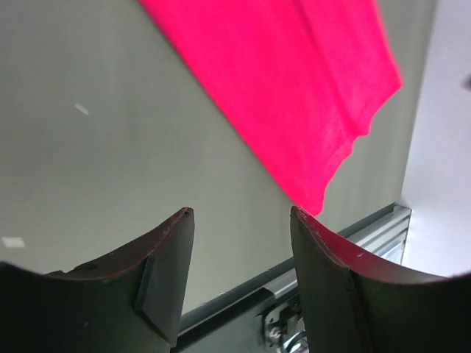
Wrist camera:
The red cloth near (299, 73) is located 19.0 cm from the end effector's fingertips.
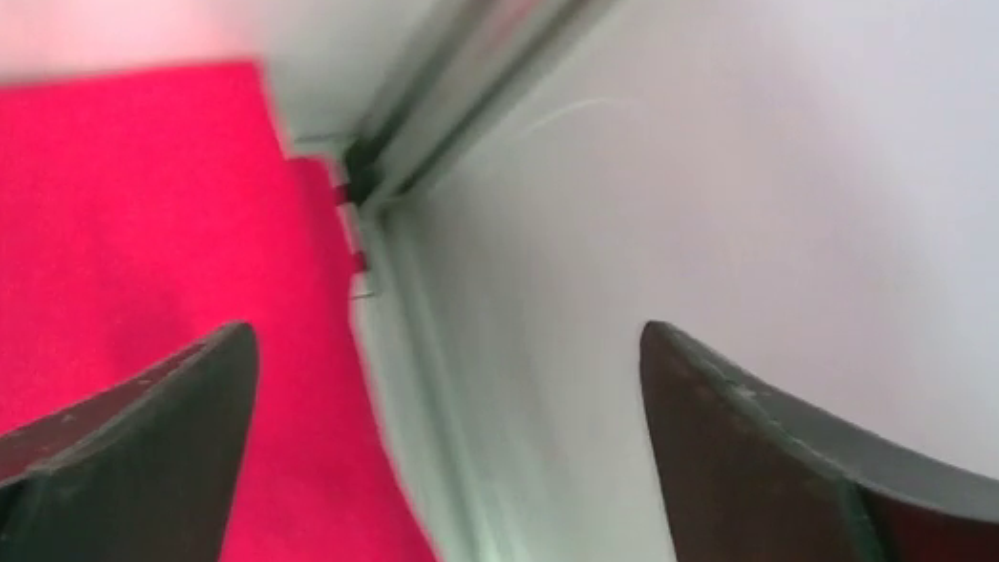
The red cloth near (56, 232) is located 13.6 cm from the end effector's fingertips.
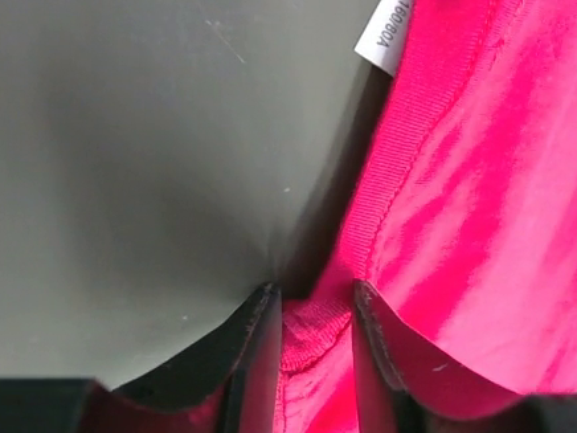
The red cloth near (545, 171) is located 10.9 cm from the end effector's fingertips.
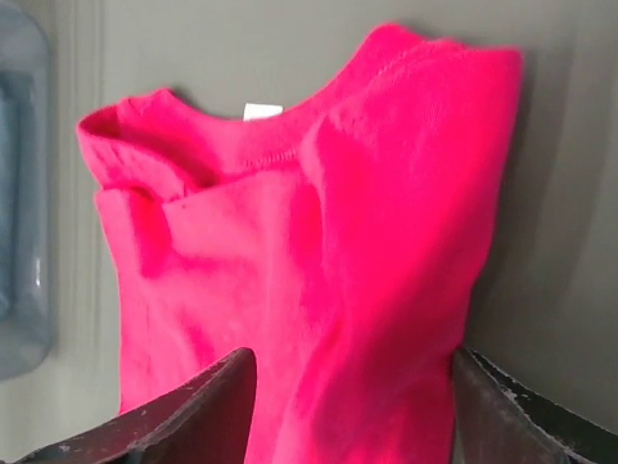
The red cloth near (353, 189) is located 5.1 cm from the end effector's fingertips.
